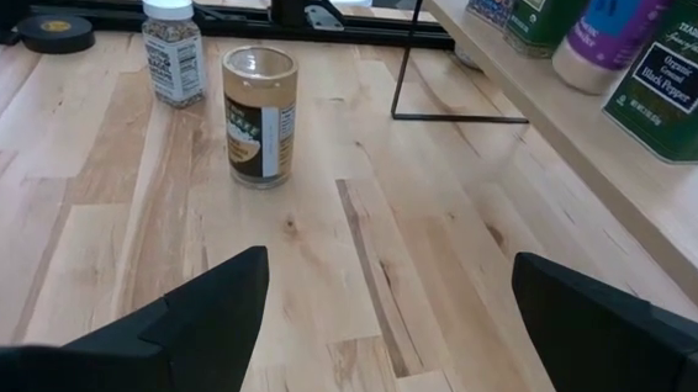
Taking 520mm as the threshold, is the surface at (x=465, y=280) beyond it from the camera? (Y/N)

N

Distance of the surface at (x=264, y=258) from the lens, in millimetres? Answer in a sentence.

The surface at (x=264, y=258) is at a depth of 103mm.

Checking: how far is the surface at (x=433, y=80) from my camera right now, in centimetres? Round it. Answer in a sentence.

The camera is separated from the surface at (x=433, y=80) by 59cm.

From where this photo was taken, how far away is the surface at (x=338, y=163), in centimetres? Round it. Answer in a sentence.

The z-distance from the camera to the surface at (x=338, y=163) is 42cm.

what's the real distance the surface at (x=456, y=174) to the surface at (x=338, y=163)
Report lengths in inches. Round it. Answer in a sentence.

The surface at (x=456, y=174) and the surface at (x=338, y=163) sit about 5in from each other.

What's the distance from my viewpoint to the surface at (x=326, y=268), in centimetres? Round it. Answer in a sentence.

The surface at (x=326, y=268) lies at roughly 32cm from the camera.

